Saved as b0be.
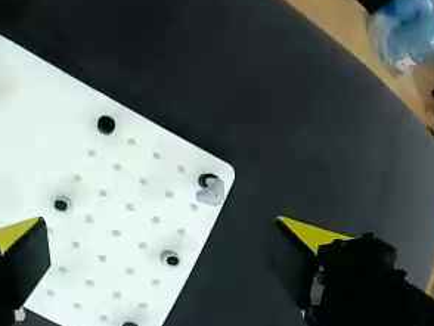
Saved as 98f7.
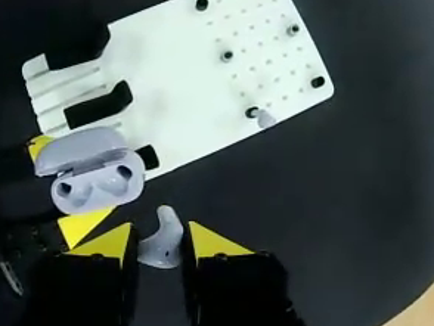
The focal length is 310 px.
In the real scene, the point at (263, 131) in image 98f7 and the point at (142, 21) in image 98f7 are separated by 164 millimetres, point to point.
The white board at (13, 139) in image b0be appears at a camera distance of 172 millimetres.
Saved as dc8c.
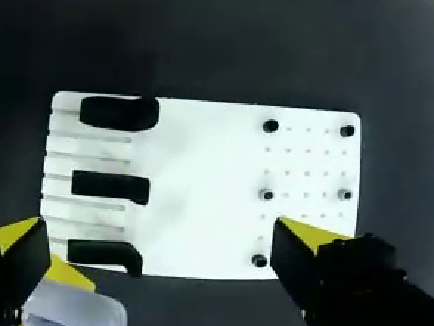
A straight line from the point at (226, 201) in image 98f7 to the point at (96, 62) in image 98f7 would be 187 millimetres long.
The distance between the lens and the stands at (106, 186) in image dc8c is 236 millimetres.
